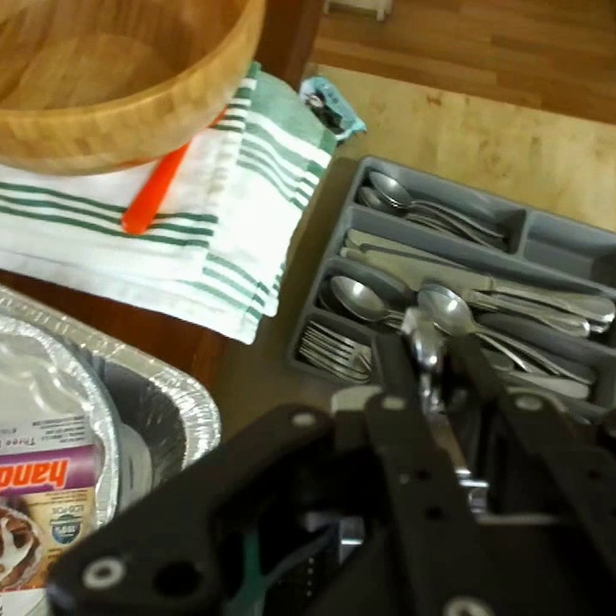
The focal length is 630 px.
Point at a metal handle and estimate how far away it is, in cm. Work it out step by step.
Position in the image: (585, 305)
Edge pixels: (493, 284), (615, 312)
Apparent size = sqrt((615 - 493)^2 + (312 - 284)^2) = 125 px
Real size ≈ 11.9 cm
Depth = focal length * real size / apparent size = 630 * 11.9 / 125 = 60.0 cm
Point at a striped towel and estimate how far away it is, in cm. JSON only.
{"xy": [22, 221], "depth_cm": 47.2}
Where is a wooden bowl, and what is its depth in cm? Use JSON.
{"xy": [68, 86], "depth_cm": 52.0}
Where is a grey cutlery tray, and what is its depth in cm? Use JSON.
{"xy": [565, 255], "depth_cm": 67.7}
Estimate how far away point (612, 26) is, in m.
2.094
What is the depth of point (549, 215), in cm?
65.6
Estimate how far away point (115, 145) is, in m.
0.388
